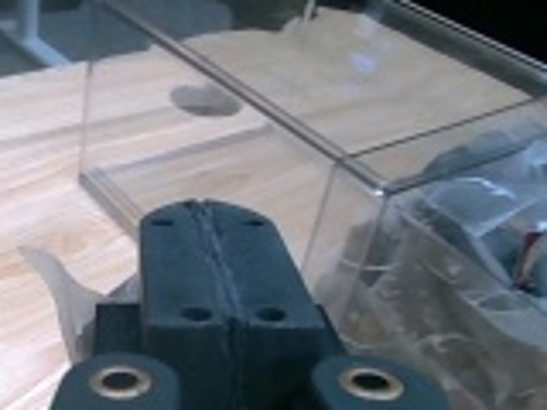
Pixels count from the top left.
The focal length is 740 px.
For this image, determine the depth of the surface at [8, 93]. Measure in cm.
46.9cm
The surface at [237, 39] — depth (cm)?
42.9cm
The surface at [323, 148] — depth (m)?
0.265m
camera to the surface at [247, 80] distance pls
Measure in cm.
45.8cm
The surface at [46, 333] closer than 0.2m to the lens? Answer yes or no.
No
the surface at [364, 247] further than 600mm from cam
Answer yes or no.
No
